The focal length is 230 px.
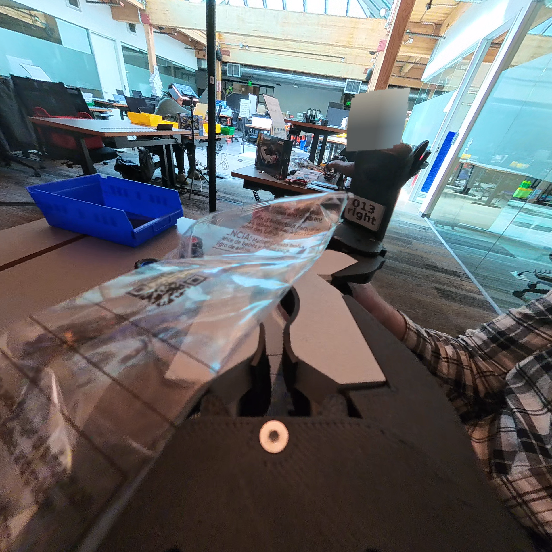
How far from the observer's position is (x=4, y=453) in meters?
0.05

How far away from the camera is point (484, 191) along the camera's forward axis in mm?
2830

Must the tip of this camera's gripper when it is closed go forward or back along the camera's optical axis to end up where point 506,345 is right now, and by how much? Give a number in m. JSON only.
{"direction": "forward", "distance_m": 0.174}

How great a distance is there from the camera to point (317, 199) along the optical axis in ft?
0.49

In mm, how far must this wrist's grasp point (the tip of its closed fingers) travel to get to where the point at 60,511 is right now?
130

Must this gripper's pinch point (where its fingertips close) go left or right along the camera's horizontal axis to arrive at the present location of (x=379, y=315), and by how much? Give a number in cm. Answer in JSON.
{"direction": "right", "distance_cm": 11.8}

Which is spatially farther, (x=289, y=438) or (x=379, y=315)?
(x=379, y=315)

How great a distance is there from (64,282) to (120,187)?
408 millimetres

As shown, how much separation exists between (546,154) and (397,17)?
239.3 cm

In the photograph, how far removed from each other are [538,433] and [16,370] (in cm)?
42.3

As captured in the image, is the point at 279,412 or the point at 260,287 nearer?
the point at 260,287

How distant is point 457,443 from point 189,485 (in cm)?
5.7

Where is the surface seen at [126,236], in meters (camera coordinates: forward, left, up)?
(0.577, 0.373, 0.098)

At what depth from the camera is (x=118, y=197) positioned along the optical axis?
75.2 cm

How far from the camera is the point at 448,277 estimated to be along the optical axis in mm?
2272

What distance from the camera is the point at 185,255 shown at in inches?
5.89

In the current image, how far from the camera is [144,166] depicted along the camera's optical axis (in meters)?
2.96

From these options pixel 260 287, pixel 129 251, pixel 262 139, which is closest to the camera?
pixel 260 287

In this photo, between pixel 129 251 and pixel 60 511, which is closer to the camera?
pixel 60 511

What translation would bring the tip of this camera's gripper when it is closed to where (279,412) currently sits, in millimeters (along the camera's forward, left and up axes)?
(162, -5, -201)

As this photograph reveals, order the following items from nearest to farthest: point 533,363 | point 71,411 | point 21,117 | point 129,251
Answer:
point 71,411 → point 533,363 → point 129,251 → point 21,117

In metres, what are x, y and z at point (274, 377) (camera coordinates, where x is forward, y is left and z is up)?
(0.353, 0.002, -0.155)

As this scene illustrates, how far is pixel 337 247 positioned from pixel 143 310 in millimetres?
172

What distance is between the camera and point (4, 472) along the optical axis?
51 mm

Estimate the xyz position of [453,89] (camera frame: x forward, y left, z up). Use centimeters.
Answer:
(409.1, -314.1, 328.9)

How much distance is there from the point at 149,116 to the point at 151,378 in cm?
335.7

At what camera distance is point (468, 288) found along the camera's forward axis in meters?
2.15
